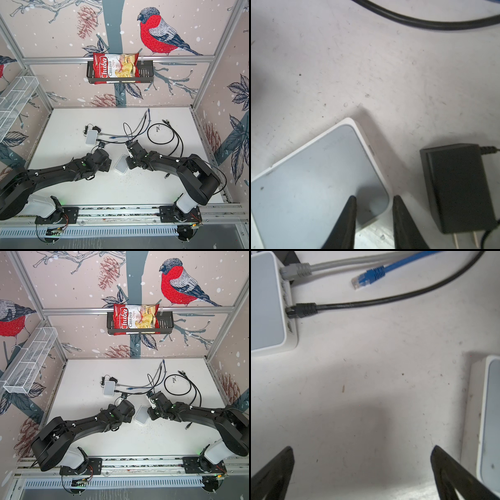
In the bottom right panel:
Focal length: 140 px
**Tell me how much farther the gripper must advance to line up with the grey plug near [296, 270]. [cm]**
13.4 cm

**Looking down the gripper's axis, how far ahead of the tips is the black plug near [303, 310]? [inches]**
4.4 in

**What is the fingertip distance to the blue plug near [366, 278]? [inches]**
7.3 in

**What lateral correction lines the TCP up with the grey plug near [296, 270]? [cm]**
7.3 cm left

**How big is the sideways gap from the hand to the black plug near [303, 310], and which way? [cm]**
6.4 cm left

